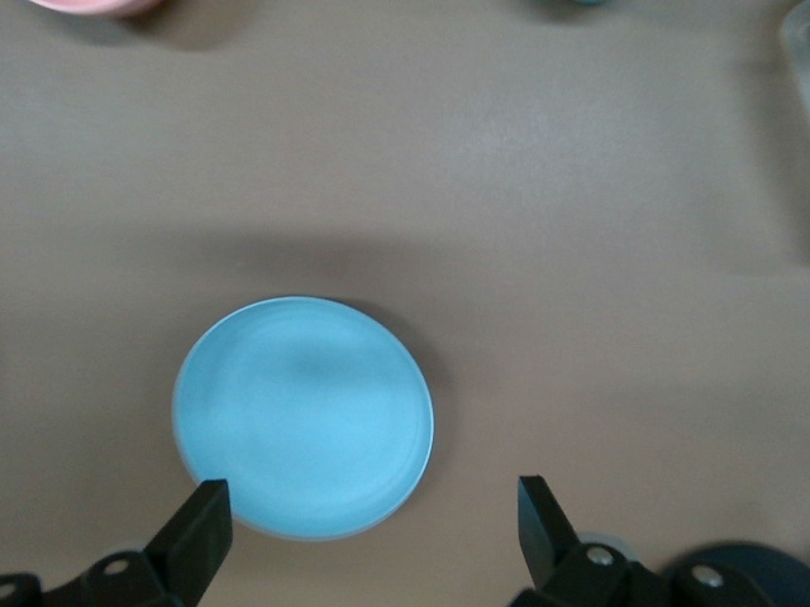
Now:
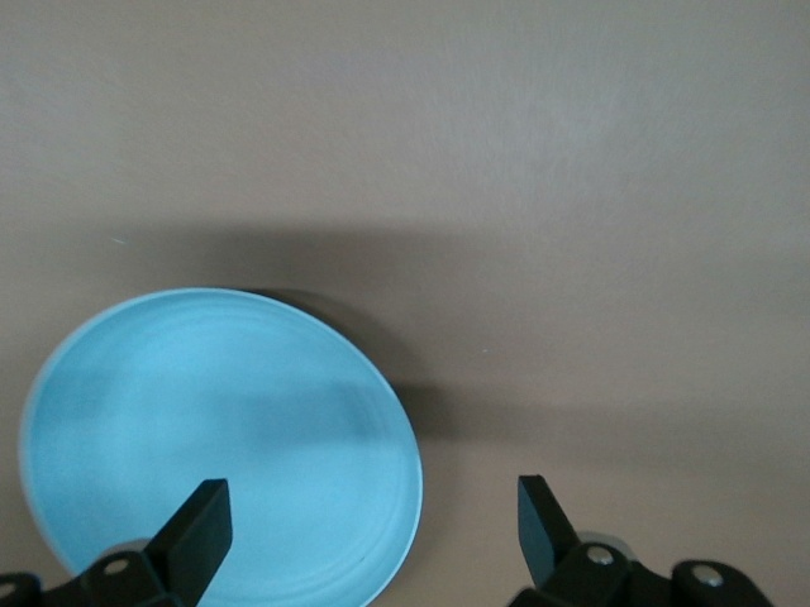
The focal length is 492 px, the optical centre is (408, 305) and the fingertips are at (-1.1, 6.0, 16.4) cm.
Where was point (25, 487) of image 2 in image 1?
[177, 436]
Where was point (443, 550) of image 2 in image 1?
[448, 474]
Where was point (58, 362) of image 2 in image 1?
[193, 355]
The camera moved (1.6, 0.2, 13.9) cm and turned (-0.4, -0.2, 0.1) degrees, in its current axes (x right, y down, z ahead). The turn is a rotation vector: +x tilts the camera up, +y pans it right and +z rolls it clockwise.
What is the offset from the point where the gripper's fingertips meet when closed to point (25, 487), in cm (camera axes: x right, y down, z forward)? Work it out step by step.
Match in image 1: (177, 436)
Lens distortion: small
Corrected for the turn = (177, 436) rotated by (0.4, 0.2, -0.1) degrees = (180, 433)
Parallax in x = 180 - 25 = 155 px
Pixels from centre = 180 - 408 = -228 px
Depth = (focal length * move right - pixels from centre * move ahead) / parallax = (492 * 1.6 - (-228) * 13.9) / 155 = (787.2 - (-3169.2)) / 155 = 3956.4 / 155 = 25.5 cm
Right of the camera ~ -20.1 cm
Down from the camera ~ 9.6 cm
From the fingertips = (right, down, depth) - fingertips = (-20.1, 9.6, 25.5) - (-1.1, 6.0, 16.4) = (-19.0, 3.6, 9.1) cm
Would closing now pinch that exact spot? no
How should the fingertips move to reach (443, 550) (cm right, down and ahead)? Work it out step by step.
Match in image 1: (448, 474)
Lens distortion: small
Corrected for the turn = (448, 474) rotated by (0.4, 0.2, -0.1) degrees = (450, 470)
Parallax in y = 470 - 550 = -80 px
Pixels from centre = 470 - 305 = 165 px
Depth = (focal length * move down - pixels from centre * move ahead) / parallax = (492 * 0.2 - 165 * 13.9) / (-80) = (98.4 - 2293.5) / (-80) = -2195.1 / (-80) = 27.4 cm
Right of the camera ~ 2.0 cm
Down from the camera ~ 13.8 cm
From the fingertips = (right, down, depth) - fingertips = (2.0, 13.8, 27.4) - (-1.1, 6.0, 16.4) = (3.1, 7.8, 11.0) cm
Would closing now pinch that exact spot? no
